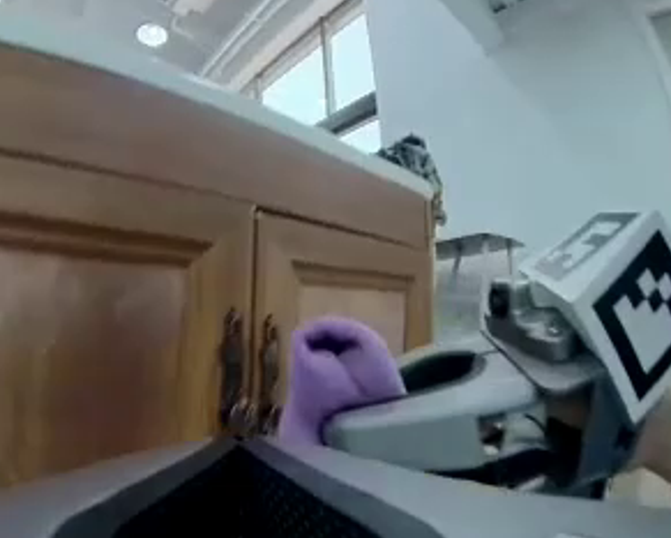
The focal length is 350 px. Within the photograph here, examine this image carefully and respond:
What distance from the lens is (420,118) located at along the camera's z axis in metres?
3.156

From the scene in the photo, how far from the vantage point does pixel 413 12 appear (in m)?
3.139

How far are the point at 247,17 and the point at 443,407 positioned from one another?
602.3cm

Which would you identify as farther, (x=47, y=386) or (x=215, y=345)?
(x=215, y=345)

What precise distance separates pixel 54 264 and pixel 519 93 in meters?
3.229

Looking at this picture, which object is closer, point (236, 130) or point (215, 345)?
point (215, 345)

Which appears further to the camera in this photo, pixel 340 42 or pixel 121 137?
pixel 340 42

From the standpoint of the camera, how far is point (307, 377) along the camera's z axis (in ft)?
0.554

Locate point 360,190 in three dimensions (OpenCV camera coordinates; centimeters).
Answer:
(2.9, -8.5, 38.4)

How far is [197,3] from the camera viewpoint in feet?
13.727

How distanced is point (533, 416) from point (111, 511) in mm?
161

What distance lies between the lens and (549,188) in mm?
2472

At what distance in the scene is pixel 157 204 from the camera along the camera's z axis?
21.1cm

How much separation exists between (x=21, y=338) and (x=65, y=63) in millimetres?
183

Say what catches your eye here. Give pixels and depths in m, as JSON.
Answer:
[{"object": "cloth", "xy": [335, 370], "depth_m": 0.172}, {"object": "cabinet", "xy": [33, 356], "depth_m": 0.150}]

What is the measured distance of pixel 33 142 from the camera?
150mm

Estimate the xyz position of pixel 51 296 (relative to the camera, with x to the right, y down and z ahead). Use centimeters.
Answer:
(-16.5, 1.8, 16.1)

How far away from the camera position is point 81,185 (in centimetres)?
17.3
